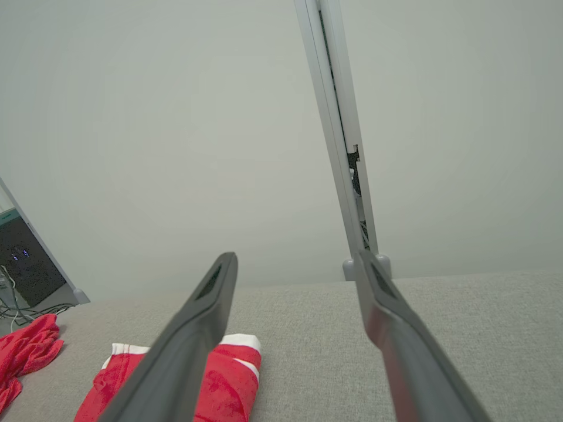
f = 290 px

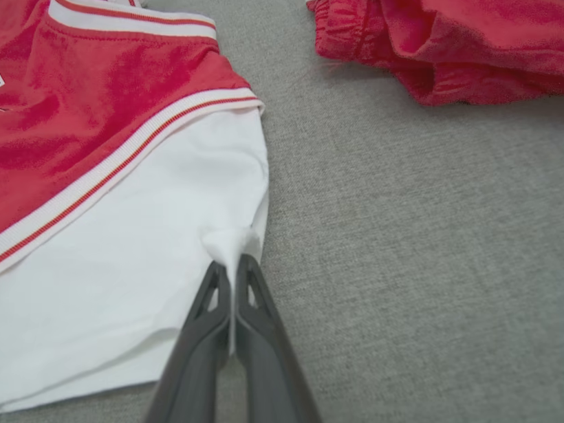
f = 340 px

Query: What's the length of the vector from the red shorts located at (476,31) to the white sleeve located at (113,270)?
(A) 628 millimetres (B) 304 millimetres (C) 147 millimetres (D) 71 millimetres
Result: C
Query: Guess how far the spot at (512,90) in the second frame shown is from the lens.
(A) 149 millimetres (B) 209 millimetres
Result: A
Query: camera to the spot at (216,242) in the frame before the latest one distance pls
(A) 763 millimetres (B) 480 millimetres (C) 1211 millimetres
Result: A
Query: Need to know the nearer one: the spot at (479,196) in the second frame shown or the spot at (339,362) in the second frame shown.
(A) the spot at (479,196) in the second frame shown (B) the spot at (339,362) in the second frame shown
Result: B
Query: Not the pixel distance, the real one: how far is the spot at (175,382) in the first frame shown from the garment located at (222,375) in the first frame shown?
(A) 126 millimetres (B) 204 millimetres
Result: B
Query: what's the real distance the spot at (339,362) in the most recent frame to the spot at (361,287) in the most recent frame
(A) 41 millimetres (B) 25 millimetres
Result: B
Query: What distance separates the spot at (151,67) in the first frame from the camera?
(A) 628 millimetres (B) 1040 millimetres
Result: A
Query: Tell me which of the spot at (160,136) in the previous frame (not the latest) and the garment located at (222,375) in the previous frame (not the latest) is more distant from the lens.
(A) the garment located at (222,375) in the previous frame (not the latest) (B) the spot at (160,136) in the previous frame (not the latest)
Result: B
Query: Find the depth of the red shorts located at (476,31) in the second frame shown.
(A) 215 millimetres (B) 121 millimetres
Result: B
